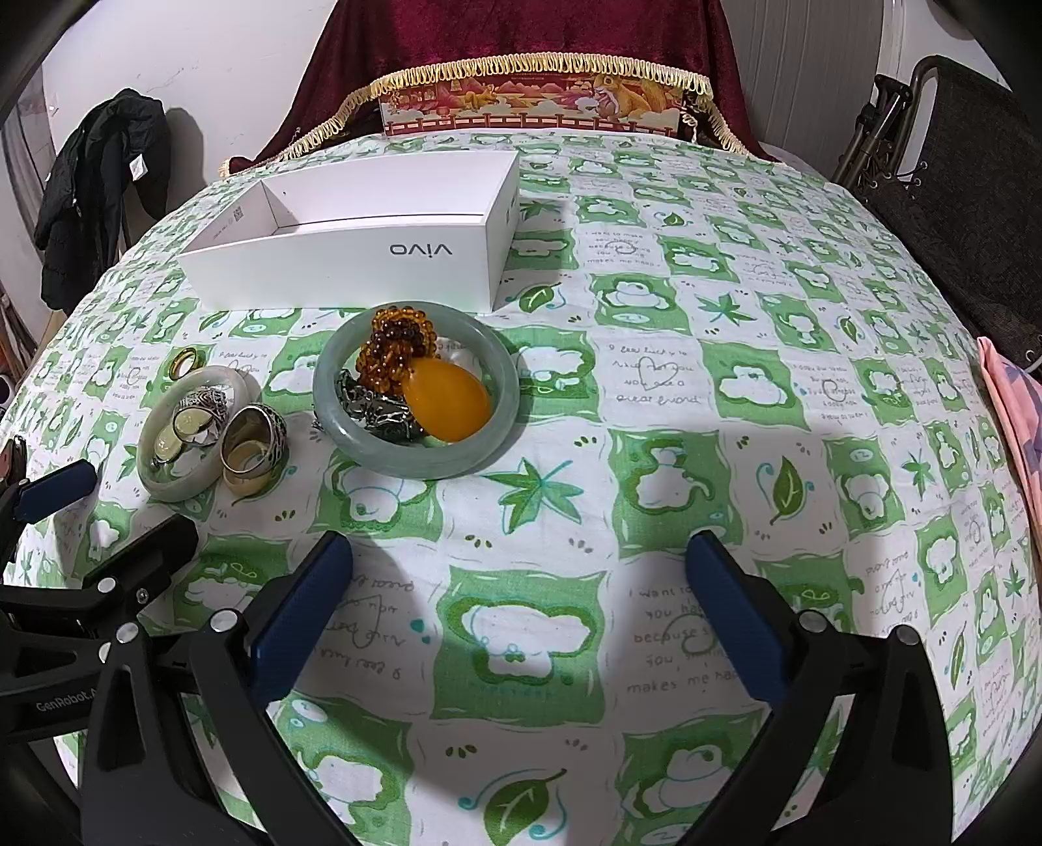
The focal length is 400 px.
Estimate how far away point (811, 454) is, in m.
0.127
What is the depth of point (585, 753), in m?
0.076
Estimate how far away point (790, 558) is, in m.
0.104
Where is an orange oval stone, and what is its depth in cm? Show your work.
Position in the image: (450, 403)
Edge pixels: (409, 363), (477, 430)
Size in pixels = √((477 − 409)² + (430 − 363)²) = 95 px
Actual size ≈ 3.0 cm
Depth = focal length × actual size / size in pixels = 400 × 3.0 / 95 = 12.6 cm
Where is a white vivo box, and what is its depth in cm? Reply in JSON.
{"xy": [359, 233], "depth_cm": 14.2}
